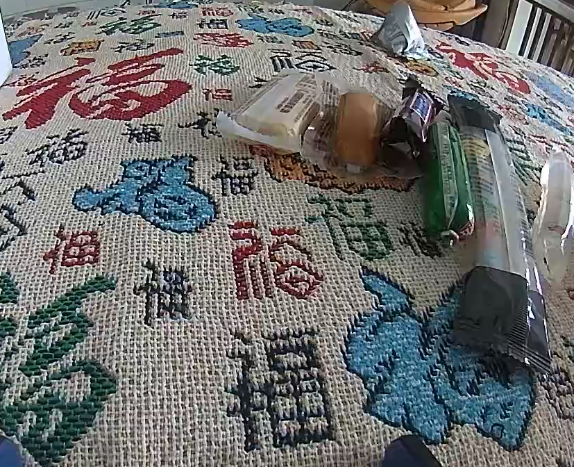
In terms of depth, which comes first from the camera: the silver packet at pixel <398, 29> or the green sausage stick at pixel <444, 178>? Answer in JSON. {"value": "green sausage stick"}
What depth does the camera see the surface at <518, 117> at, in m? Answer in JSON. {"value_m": 0.333}
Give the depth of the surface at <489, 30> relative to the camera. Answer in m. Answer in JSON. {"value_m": 2.148}
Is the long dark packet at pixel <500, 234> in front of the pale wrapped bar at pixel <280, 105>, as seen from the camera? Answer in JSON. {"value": true}
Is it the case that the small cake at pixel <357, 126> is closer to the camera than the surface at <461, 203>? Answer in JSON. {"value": false}
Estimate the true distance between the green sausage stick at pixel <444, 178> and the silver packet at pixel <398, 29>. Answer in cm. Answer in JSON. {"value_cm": 24.7}
